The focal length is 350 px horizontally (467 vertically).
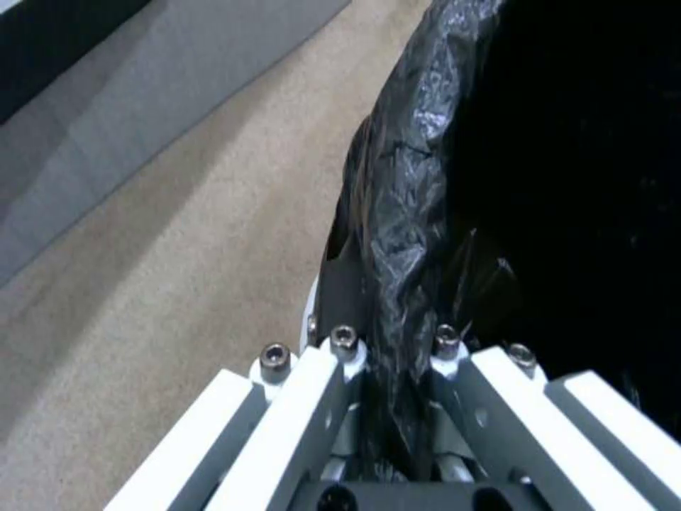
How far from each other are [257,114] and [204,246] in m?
0.22

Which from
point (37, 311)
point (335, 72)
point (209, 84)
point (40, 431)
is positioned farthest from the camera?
point (335, 72)

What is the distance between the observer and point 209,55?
0.56 m

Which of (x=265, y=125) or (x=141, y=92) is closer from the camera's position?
(x=141, y=92)

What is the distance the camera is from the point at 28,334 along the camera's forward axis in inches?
17.48

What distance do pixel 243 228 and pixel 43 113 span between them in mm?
256

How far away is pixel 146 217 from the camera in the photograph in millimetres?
525

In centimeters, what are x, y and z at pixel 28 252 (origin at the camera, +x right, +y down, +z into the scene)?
(-42.6, -0.5, 46.9)

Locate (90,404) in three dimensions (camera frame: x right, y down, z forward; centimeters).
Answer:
(-30.1, 13.3, 41.5)

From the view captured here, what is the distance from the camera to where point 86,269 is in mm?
485

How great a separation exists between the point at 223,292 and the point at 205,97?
0.897 feet

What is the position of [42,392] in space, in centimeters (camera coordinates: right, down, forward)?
(-36.0, 12.3, 41.7)

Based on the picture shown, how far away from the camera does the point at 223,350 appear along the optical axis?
1.479 feet

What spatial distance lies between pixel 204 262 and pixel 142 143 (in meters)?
0.18

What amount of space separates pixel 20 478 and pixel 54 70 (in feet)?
1.10

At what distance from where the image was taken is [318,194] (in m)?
0.56

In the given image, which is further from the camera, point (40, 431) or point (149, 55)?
point (149, 55)

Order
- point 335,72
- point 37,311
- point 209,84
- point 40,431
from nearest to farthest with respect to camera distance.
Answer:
point 40,431
point 37,311
point 209,84
point 335,72

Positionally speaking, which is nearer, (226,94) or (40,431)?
(40,431)

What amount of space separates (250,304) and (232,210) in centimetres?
12.9

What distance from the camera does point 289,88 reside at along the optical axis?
0.66 meters

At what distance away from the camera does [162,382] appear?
1.412ft

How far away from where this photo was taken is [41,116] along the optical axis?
1.322ft
